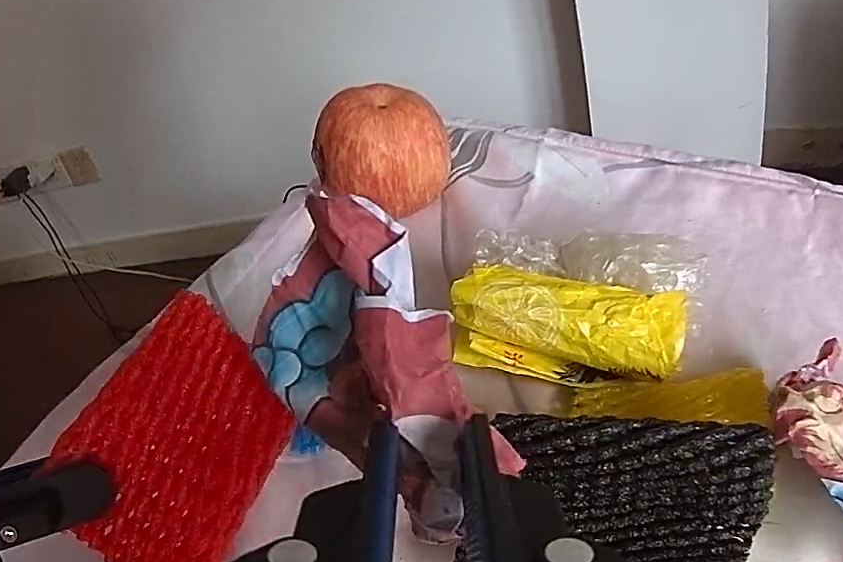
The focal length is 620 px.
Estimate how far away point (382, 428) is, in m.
0.11
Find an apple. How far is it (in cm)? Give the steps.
Location: (382, 160)
Opposite edges: (316, 125), (450, 168)
Size in the image = sqrt((450 - 316)^2 + (168 - 125)^2) = 141 px
Physical size: about 8.0 cm
Distance = focal length * physical size / size in the image = 620 * 8.0 / 141 = 35.2 cm
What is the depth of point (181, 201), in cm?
119.9
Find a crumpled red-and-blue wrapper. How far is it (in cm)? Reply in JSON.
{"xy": [365, 340], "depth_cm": 13.5}
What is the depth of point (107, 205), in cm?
122.3
